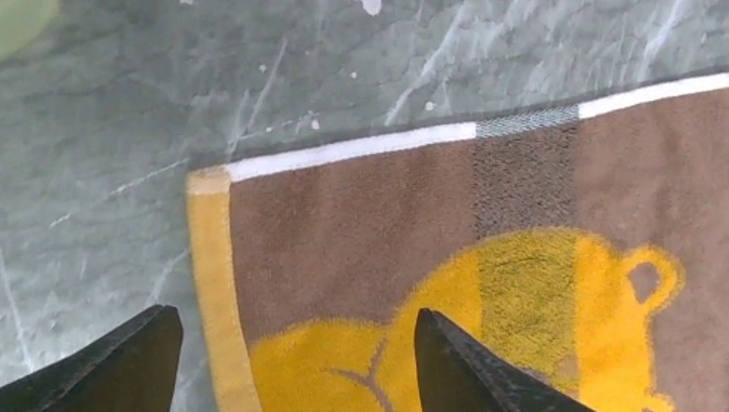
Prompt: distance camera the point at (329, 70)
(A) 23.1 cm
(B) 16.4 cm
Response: A

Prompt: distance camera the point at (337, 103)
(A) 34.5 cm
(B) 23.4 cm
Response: B

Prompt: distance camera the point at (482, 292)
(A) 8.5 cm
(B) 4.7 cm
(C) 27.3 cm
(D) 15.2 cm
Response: C

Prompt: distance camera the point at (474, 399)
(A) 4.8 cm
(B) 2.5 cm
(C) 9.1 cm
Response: C

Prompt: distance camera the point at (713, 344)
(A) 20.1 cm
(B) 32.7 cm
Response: B

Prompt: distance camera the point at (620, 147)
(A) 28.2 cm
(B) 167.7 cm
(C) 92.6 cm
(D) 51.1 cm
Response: A

